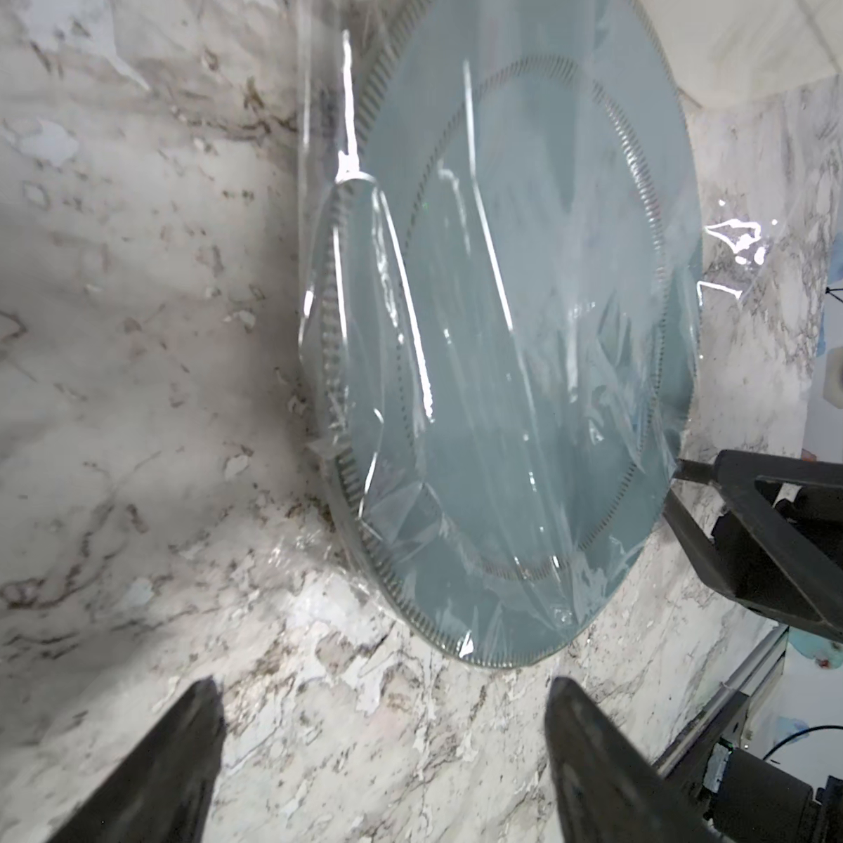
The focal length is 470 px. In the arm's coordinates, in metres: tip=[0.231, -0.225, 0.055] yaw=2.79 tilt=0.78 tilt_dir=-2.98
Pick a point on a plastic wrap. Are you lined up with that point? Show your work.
Plastic wrap: pixel (504, 230)
Going straight down, the gripper lands at: (271, 614)
Offset right in the picture ~ 0.068 m
Offset up in the picture ~ 0.100 m
Picture right, in the arm's axes = (cos(yaw), sin(yaw)) = (cos(2.79), sin(2.79)) = (-0.939, 0.344)
Picture up, in the arm's axes = (-sin(yaw), cos(yaw)) = (-0.344, -0.939)
Move = offset right * picture right + offset up * picture up = 0.068 * (-0.939, 0.344) + 0.100 * (-0.344, -0.939) = (-0.098, -0.071) m
New position = tip + move = (0.231, -0.225) + (-0.098, -0.071) = (0.133, -0.296) m
Length of the move = sqrt((-0.098)**2 + (-0.071)**2) = 0.121 m
Lined up (within 0.02 m)? 0.121 >= 0.02, so no
